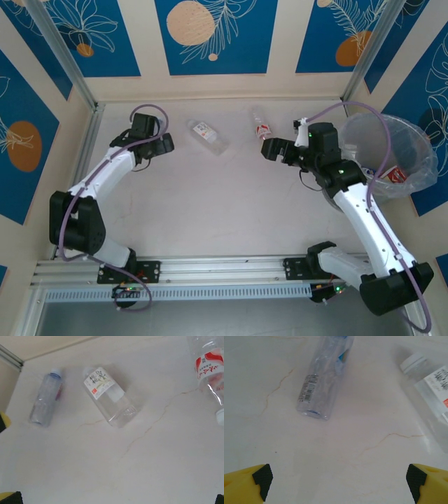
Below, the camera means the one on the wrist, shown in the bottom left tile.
Q1. how wide the blue label at pixel <46, 397> is? Reply in plain English.
A1. Maybe 0.054 meters.

Q2. Compute the real length of the blue label at pixel <46, 397>. Reply in plain English.
A2. Roughly 0.177 meters at its longest.

Q3. Distance, the white label at pixel <99, 383> to the blue label at pixel <46, 397>? Reply in plain English.
A3. Close to 0.188 meters.

Q4. what is distance of the white label at pixel <99, 383> to the camera
Reply in plain English.
A4. I'd estimate 0.451 meters.

Q5. I'd like the distance from the camera to the blue label at pixel <46, 397>. Reply in plain English.
A5. I'd say 0.553 meters.

